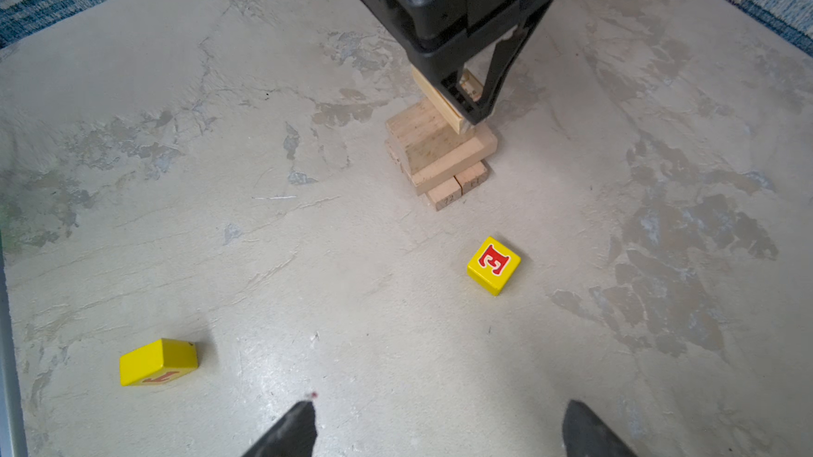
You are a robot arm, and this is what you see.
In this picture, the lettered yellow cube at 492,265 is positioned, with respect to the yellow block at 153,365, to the right.
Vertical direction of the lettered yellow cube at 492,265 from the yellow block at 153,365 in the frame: up
